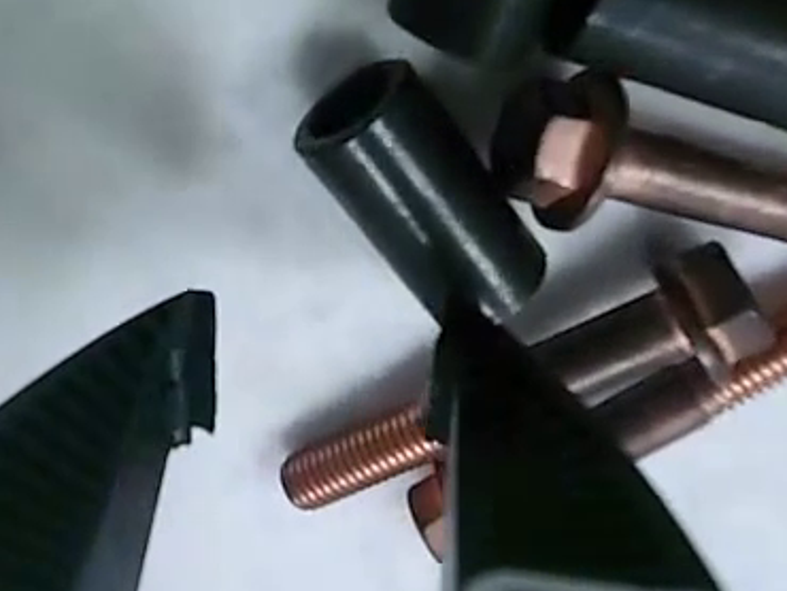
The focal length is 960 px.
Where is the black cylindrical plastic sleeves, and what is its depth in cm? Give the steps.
Position in the image: (420, 190)
Opposite edges: (337, 88), (516, 312)
Apparent size = √((516 − 337)² + (312 − 88)²) = 287 px
True size ≈ 3.9 cm
Depth = focal length × true size / apparent size = 960 × 3.9 / 287 = 13.0 cm
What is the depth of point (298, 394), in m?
0.15
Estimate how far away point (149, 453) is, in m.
0.11
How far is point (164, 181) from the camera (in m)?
0.13
